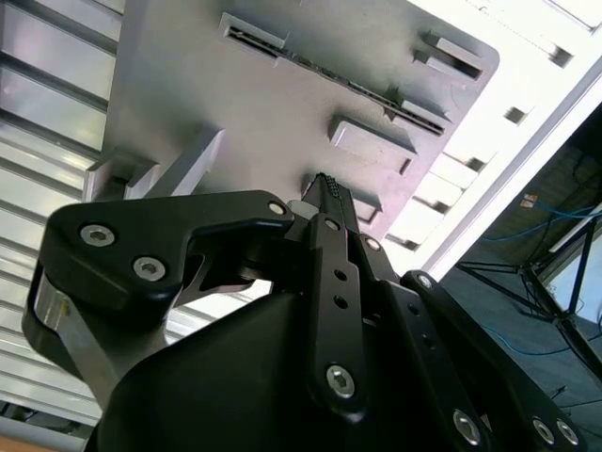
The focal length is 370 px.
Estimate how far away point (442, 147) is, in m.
0.25
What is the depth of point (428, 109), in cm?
22.4
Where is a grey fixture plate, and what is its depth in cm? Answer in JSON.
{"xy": [184, 75], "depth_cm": 23.5}
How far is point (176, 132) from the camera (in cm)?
25.4
